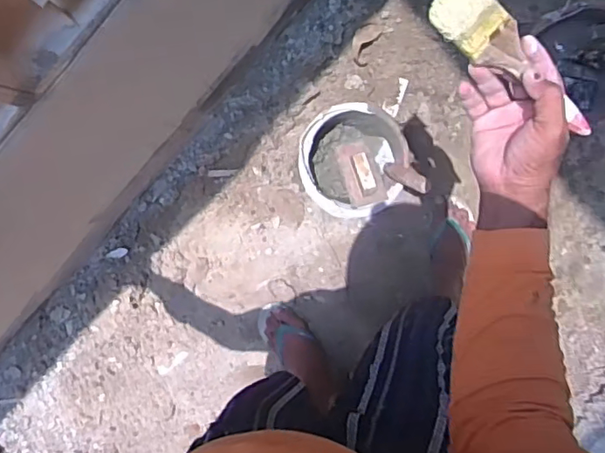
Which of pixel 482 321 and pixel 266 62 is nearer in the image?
pixel 482 321

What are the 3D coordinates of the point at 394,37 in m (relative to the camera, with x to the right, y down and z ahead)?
(0.215, -0.442, 1.307)

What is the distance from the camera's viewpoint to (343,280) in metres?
1.403

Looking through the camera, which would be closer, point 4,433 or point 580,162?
point 580,162

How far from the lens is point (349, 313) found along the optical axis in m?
1.416

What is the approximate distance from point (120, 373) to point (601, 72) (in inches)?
51.96

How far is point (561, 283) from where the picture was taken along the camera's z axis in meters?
1.343

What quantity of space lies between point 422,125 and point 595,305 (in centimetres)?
59.4

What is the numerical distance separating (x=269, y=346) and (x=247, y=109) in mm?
628

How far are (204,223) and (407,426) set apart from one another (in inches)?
33.78

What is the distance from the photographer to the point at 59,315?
141.0cm

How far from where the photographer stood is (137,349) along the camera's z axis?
146.2 cm

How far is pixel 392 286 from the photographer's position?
1.371 meters

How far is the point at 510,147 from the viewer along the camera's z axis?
555 millimetres

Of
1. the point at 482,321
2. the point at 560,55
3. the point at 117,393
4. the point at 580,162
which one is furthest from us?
the point at 117,393

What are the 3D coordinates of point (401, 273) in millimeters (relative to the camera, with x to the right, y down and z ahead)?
(241, 115, 1368)

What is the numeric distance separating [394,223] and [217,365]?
0.609 meters

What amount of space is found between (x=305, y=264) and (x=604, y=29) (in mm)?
827

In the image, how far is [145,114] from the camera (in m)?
1.221

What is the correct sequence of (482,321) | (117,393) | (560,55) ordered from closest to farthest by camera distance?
1. (482,321)
2. (560,55)
3. (117,393)

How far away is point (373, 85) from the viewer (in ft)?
4.442

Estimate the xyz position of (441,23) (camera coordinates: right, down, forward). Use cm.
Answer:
(13.3, -19.5, 53.3)
